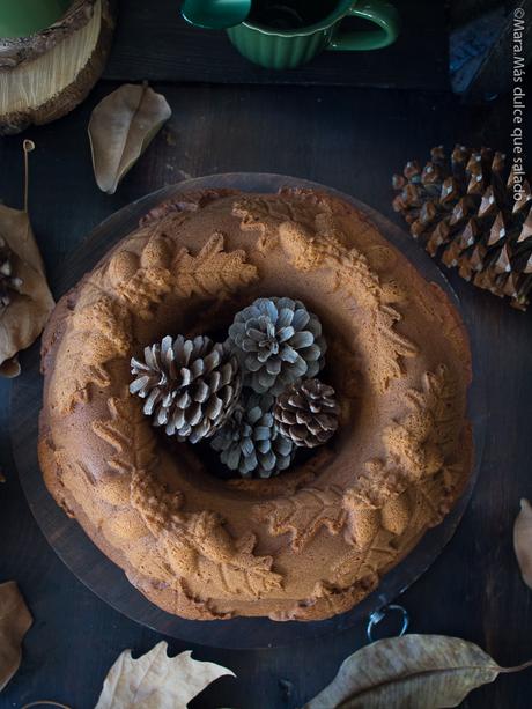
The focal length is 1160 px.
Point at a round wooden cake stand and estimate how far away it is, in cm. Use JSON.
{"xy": [111, 573], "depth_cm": 70.5}
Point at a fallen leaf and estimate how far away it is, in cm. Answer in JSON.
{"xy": [124, 131], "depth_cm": 74.4}
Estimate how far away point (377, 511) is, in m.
0.620
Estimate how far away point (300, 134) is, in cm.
77.0
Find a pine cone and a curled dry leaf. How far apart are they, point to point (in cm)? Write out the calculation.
Pine cone: pixel (187, 385), depth: about 64.1 cm
Curled dry leaf: pixel (156, 680), depth: about 70.1 cm
Offset across the image: about 18.1 cm
Depth offset = 70.1 - 64.1 = 6.0 cm
Straight-line distance = sqrt(offset across the image^2 + depth offset^2) = sqrt(18.1^2 + 6.0^2) = 19.1 cm
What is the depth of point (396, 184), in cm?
74.3
